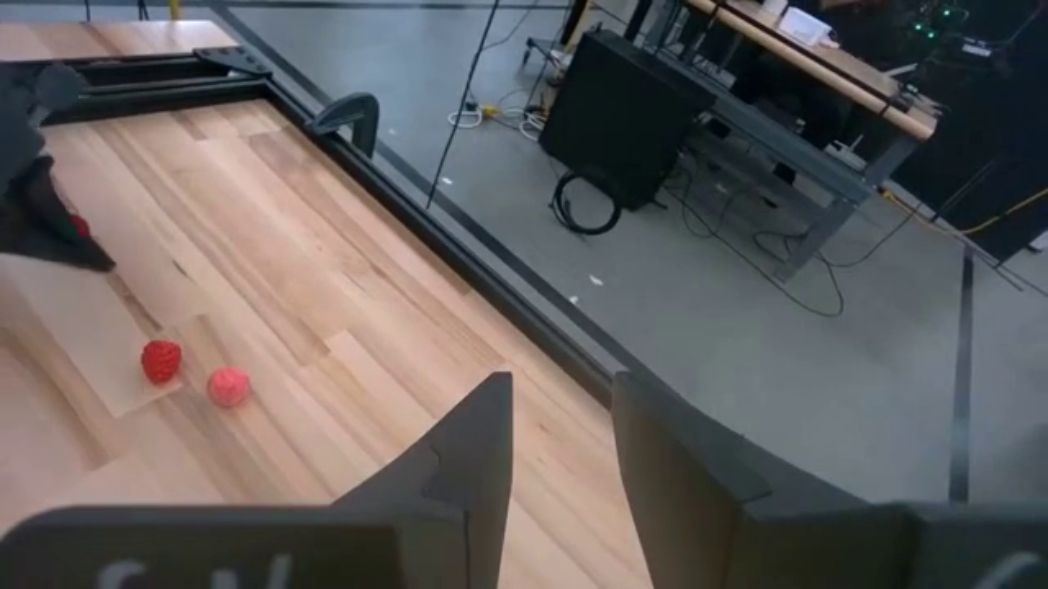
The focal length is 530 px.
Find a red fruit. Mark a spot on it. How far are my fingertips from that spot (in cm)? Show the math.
Where the fingertips would meet: pixel (571, 387), depth ≈ 10.9 cm
Red fruit: pixel (161, 352), depth ≈ 34.5 cm
Forward = object depth - fingertip depth = 34.5 - 10.9 = 23.6 cm
Right of the fingertips ≈ -24.6 cm
Down from the fingertips ≈ 1.8 cm
Total distance = √(forward² + right² + down²) = √(23.6² + (-24.6)² + 1.8²) = 34.1 cm
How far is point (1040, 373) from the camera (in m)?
2.858
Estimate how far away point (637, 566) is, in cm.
38.1
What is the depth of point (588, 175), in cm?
232.7
